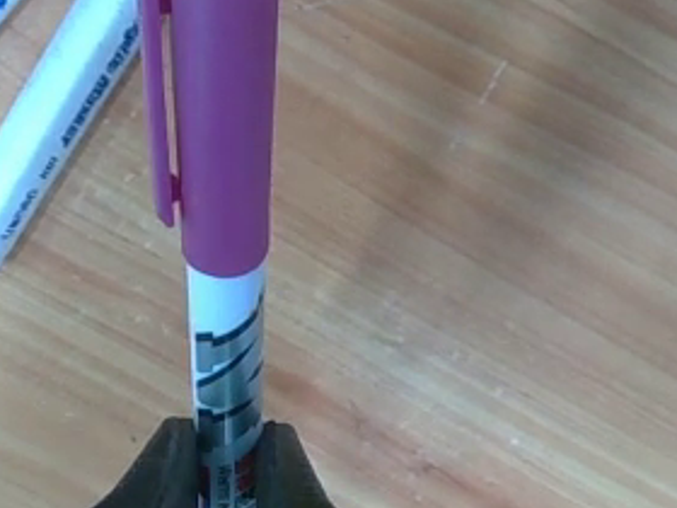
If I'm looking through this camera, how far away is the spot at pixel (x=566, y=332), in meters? 0.188 m
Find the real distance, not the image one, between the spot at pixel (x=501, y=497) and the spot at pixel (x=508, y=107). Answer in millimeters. 88 mm
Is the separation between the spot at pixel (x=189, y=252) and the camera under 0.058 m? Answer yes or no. No
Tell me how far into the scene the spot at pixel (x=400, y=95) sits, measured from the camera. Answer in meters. 0.169 m
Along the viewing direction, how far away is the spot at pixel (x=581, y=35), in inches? 6.4 in
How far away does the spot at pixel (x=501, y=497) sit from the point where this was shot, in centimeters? 20.7 cm
